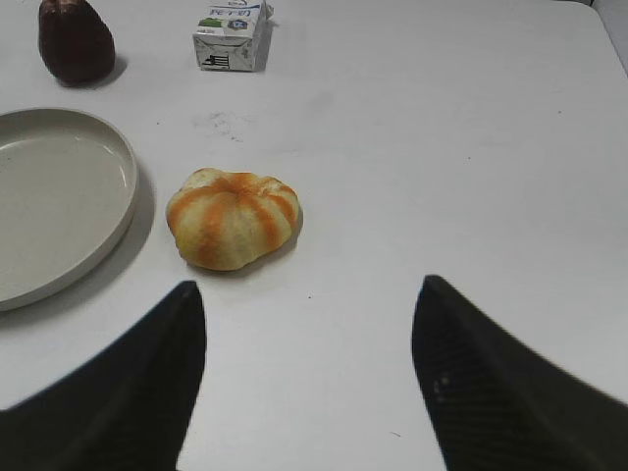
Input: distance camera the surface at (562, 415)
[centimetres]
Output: 6.8 cm
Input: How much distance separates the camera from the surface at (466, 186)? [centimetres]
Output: 44.0 cm
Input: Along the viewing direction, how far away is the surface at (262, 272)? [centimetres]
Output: 39.1 cm
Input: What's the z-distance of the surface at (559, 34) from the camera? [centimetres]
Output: 58.5 cm
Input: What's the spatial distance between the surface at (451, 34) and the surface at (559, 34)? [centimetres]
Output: 12.8 cm
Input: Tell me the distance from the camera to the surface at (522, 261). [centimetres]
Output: 38.9 cm
